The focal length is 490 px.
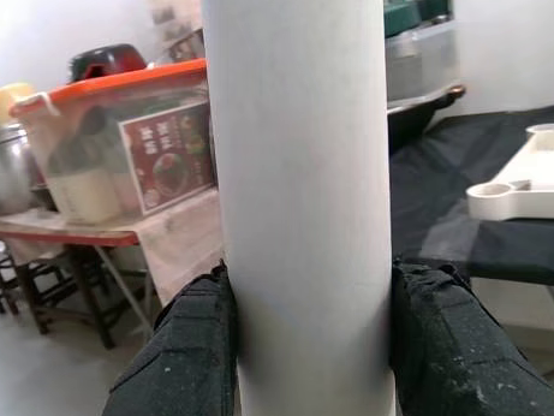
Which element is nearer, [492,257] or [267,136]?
[267,136]

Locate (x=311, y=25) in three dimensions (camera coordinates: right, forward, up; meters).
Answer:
(0.005, 0.076, 0.028)

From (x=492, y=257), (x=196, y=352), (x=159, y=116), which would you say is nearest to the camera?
(x=196, y=352)

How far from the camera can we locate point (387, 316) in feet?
0.300

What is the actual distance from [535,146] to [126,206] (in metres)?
0.793

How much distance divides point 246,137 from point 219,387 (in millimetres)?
40

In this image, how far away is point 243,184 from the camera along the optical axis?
0.276 ft

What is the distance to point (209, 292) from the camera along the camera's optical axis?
8.7 centimetres

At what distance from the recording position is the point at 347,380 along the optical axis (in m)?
0.087

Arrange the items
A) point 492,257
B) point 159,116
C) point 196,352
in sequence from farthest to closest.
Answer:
point 159,116
point 492,257
point 196,352

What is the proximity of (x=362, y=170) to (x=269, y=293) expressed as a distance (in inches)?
1.07

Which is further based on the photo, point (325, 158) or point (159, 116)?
point (159, 116)

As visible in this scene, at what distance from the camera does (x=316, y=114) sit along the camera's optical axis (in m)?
0.078

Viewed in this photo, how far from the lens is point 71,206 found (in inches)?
42.60

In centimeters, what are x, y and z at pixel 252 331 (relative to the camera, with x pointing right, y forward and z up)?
(-0.5, 9.1, -2.3)

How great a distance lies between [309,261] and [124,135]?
0.958 meters

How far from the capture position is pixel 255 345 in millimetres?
91

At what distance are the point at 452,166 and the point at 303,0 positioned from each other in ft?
2.761

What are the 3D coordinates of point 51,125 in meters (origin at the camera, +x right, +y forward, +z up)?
(-0.470, 0.998, 0.171)

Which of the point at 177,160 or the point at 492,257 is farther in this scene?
the point at 177,160

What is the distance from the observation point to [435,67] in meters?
1.141

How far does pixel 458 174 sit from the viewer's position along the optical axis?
808 mm
